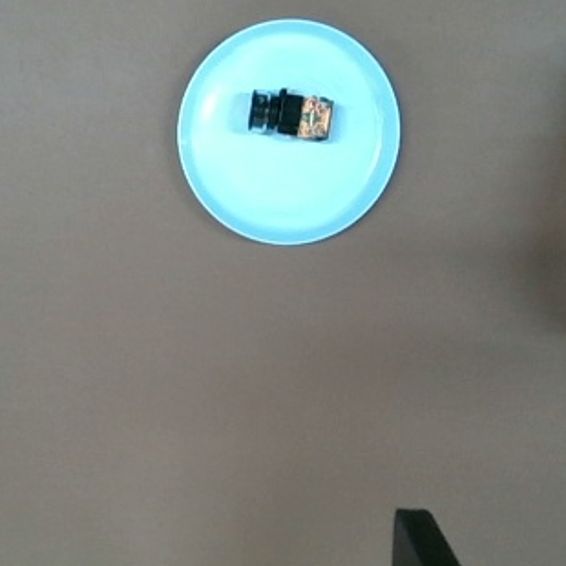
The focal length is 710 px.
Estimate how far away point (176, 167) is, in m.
0.621
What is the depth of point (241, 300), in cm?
64.2
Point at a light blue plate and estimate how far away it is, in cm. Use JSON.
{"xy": [274, 188], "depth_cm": 61.3}
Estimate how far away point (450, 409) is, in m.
0.654
